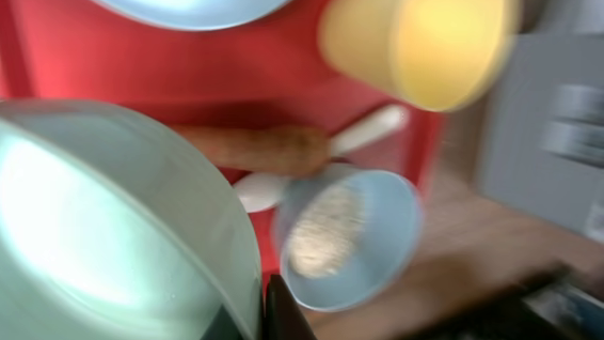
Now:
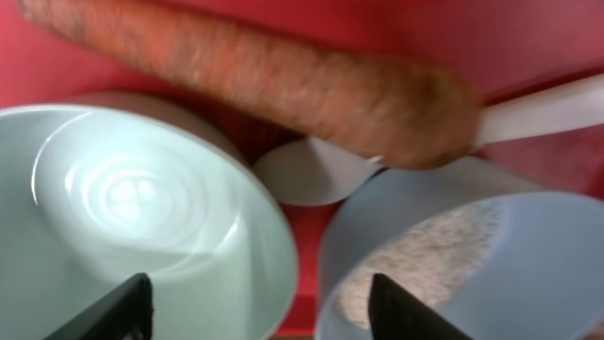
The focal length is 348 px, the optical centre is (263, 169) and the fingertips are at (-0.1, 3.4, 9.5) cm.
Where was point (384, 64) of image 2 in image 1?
[280, 134]
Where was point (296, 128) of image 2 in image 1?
[250, 169]
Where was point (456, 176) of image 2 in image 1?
[329, 176]
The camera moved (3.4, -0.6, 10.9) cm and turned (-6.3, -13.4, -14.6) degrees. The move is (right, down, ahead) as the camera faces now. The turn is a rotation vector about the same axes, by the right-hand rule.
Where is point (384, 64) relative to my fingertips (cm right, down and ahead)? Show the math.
In image 1: (280, 134)
Lens distortion: small
Corrected for the turn = (280, 134) rotated by (6.3, 13.4, 14.6) degrees = (378, 109)
Disparity in y = 109 - 64 = 45 px
Pixels from centre = 109 - 169 = -60 px
Depth = (focal length * move down - pixels from centre * move ahead) / disparity = (348 * (-0.6) - (-60) * 10.9) / 45 = (-208.8 - (-654)) / 45 = 445.2 / 45 = 9.9 cm
Right of the camera = (x - centre x) * depth / focal length = (384 - 263) * 9.9 / 348 = 3.4 cm
Down from the camera = (y - centre y) * depth / focal length = (64 - 169) * 9.9 / 348 = -3.0 cm
Offset = (right, down, depth) - fingertips = (3.4, -3.0, 9.9) - (-0.1, 3.4, 9.5) = (3.5, -6.4, 0.4) cm
Would the fingertips close on that exact spot? no
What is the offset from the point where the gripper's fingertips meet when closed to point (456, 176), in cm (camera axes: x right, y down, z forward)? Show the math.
In image 1: (329, 176)
Lens distortion: small, but the parallax is too slight for a reliable depth
Depth ~ 11.6 cm
Right of the camera = (x - centre x) * depth / focal length = (456 - 263) * 11.6 / 348 = 6.4 cm
Down from the camera = (y - centre y) * depth / focal length = (176 - 169) * 11.6 / 348 = 0.2 cm
Offset = (right, down, depth) - fingertips = (6.4, 0.2, 11.6) - (-0.1, 3.4, 9.5) = (6.5, -3.2, 2.1) cm
Would the fingertips close on that exact spot? no
